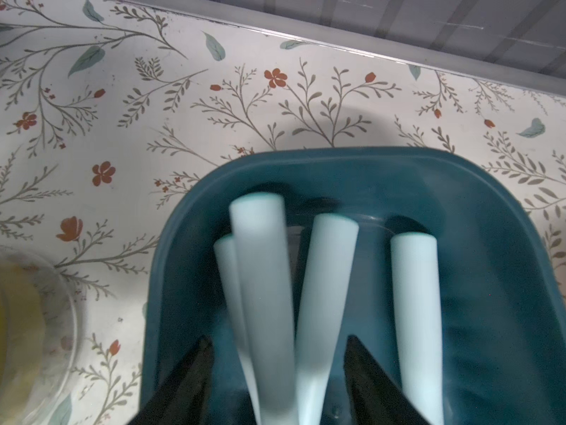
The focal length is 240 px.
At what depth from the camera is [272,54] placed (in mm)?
198

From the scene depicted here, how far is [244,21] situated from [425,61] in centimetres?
17.8

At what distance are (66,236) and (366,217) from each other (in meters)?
0.197

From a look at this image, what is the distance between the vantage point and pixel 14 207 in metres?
0.152

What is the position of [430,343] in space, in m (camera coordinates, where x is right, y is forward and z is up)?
(0.079, 0.130, -0.066)

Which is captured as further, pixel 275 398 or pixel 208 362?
pixel 275 398

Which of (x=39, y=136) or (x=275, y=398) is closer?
(x=275, y=398)

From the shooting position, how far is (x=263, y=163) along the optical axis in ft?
0.340

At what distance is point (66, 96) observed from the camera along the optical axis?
17.4 cm

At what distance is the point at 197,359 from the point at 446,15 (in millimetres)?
303

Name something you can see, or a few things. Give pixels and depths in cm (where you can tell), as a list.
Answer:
- worktop [120, 129]: 17.1 cm
- teal box [470, 206]: 12.1 cm
- blue shovels [260, 276]

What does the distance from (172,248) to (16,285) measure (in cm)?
8.6

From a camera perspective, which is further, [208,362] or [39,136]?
[39,136]

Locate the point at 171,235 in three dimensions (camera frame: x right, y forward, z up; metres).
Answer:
(-0.044, 0.092, -0.009)

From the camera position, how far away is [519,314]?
0.112m

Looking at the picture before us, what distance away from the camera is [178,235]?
95 mm

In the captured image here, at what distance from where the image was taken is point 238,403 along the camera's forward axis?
0.441ft

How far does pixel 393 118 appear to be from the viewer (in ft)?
0.633
